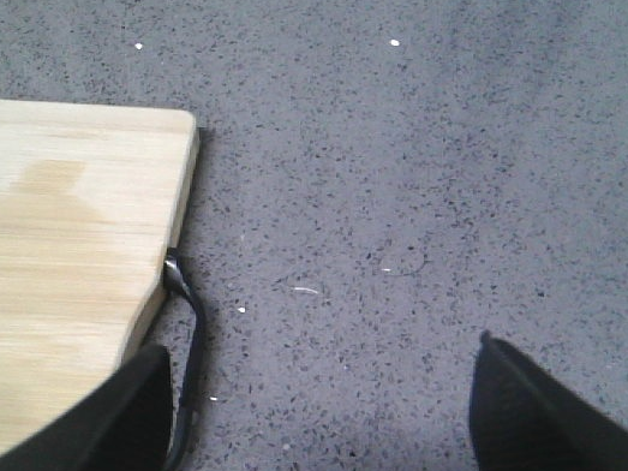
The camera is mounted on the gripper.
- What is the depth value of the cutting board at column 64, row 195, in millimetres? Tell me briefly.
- 260 millimetres, roughly.
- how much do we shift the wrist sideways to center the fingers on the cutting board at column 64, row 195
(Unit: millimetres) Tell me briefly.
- Just about 116 millimetres to the left.
